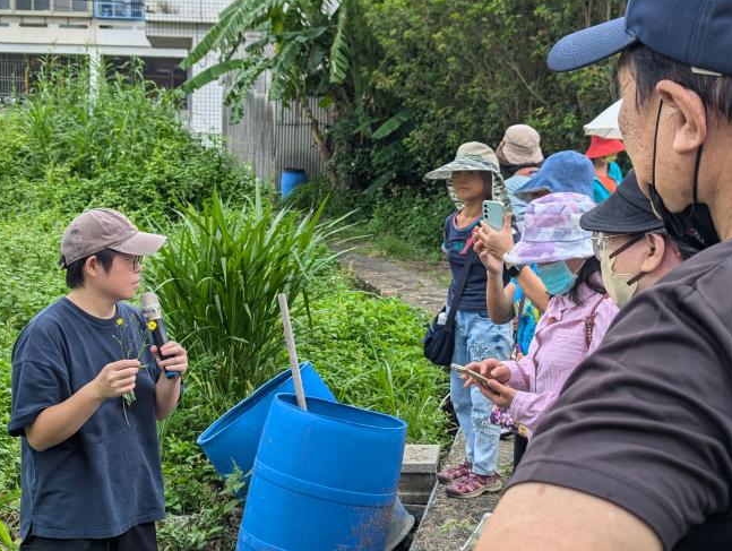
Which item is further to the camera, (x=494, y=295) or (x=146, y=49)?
(x=146, y=49)

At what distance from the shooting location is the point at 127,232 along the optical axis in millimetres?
3295

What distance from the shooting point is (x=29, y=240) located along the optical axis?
9111 mm

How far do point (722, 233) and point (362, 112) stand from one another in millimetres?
15307

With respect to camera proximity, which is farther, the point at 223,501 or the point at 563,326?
the point at 223,501

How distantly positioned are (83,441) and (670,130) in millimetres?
2351

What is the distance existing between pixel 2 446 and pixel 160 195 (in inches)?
310

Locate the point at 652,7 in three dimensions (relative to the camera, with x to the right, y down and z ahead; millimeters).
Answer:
(321, -301, 1091)

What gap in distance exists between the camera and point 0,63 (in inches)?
1628

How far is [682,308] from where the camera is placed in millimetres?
904

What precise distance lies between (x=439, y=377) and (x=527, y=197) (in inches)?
82.2

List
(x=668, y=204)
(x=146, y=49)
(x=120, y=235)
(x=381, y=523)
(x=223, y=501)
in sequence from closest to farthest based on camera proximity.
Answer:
(x=668, y=204) → (x=120, y=235) → (x=381, y=523) → (x=223, y=501) → (x=146, y=49)

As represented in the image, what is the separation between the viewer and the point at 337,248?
45.8 feet

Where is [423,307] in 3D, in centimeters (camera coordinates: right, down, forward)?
(54, 30, 911)

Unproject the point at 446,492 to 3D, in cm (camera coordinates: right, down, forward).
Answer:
(38, 103, 462)

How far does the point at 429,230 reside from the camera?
14.0 metres

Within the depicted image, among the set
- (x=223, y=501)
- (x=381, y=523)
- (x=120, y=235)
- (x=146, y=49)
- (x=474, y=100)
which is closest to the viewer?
(x=120, y=235)

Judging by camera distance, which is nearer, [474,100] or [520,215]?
[520,215]

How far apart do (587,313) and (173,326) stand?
2.90 m

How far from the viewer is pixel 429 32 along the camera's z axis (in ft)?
40.2

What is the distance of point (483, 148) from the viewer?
5.20m

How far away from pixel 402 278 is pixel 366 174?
6.31 m

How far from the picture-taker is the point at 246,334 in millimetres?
5469
